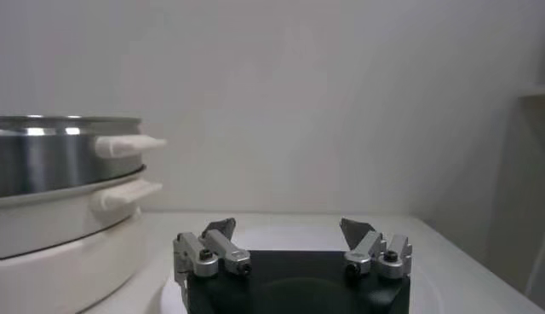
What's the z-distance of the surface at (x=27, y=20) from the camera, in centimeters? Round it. Approximately 64 centimeters.
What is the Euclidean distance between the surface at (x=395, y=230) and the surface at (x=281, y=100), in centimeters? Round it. About 37 centimeters.
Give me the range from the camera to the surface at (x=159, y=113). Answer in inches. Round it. It's about 26 inches away.
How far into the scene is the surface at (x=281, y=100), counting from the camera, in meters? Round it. The surface at (x=281, y=100) sits about 0.64 meters away.
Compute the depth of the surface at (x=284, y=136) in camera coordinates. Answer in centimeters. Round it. Its depth is about 65 centimeters.
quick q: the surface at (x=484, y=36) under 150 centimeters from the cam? Yes
